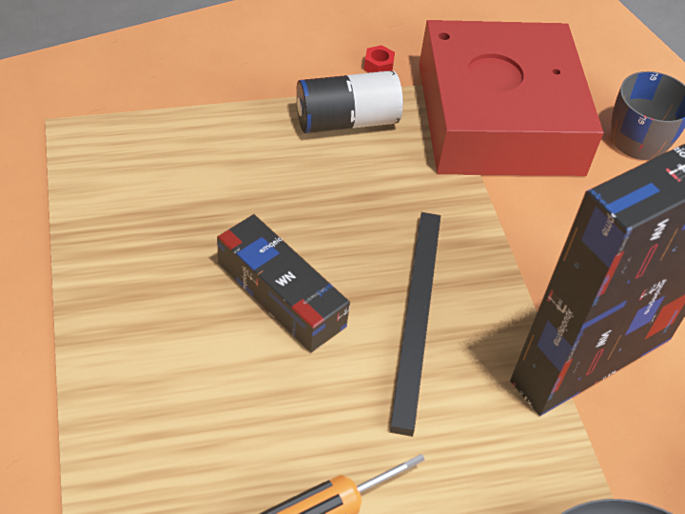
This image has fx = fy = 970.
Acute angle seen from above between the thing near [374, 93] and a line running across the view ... 13°
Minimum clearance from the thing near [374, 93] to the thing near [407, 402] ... 7.2 cm
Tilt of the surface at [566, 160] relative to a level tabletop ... 90°
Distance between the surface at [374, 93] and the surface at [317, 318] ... 16.9 cm
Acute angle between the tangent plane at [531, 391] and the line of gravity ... 0°
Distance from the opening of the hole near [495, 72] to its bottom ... 0.3 cm
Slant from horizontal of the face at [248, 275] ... 90°
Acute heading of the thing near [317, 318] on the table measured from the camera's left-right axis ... 47°
